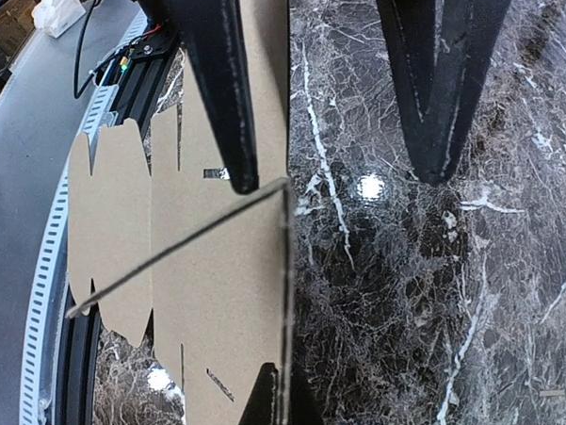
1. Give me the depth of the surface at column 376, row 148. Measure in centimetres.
30.0
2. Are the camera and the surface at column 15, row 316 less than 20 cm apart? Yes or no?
No.
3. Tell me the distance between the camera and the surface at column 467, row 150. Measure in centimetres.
28.3
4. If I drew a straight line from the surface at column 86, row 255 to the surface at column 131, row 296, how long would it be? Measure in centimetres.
8.0
